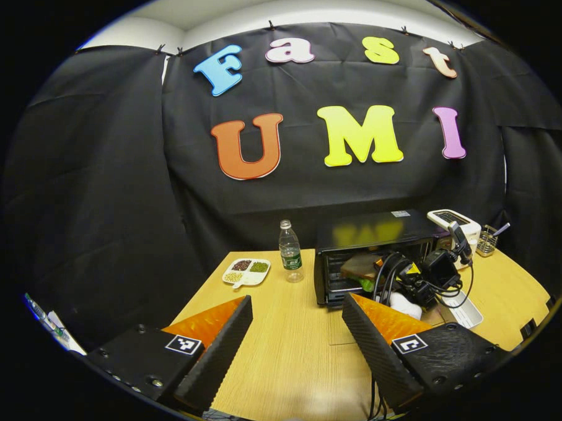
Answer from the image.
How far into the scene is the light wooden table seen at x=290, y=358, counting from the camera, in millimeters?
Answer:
About 298 mm from the camera.
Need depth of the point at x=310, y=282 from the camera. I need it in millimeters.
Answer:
Estimated at 562 mm.
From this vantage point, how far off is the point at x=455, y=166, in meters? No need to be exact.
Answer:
The point at x=455, y=166 sits about 0.62 m away.
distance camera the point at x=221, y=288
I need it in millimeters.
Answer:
Looks like 571 mm.
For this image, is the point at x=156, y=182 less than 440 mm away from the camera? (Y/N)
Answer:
N.
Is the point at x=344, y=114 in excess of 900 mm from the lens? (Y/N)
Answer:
N.
